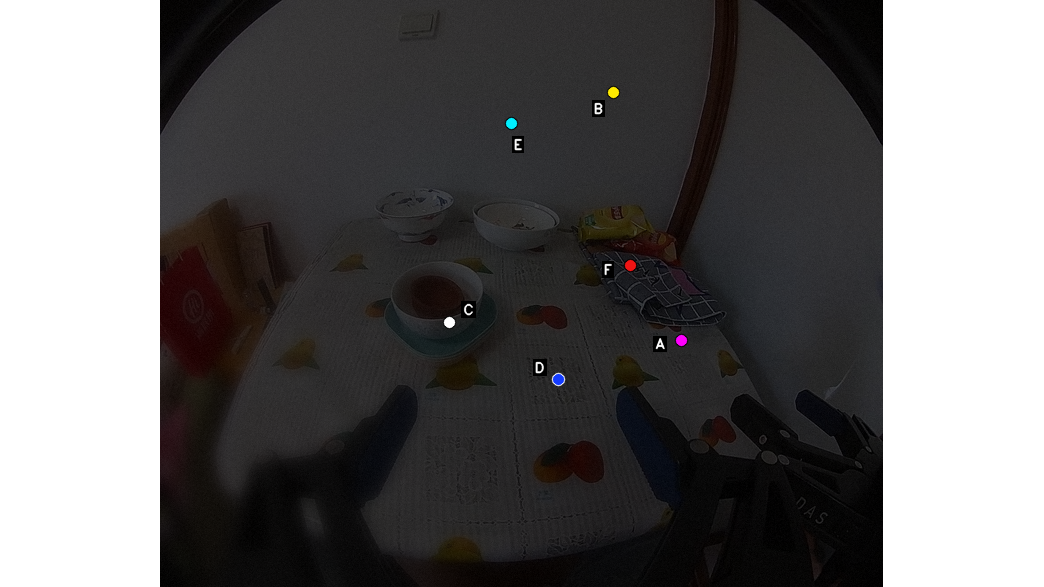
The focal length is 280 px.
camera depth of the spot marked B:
50.1 centimetres.
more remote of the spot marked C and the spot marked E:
The spot marked E.
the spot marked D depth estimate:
35.8 centimetres.
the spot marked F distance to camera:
54.5 centimetres.
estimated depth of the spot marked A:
45.1 centimetres.
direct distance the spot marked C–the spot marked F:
40.5 centimetres.
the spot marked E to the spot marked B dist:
28.0 centimetres.
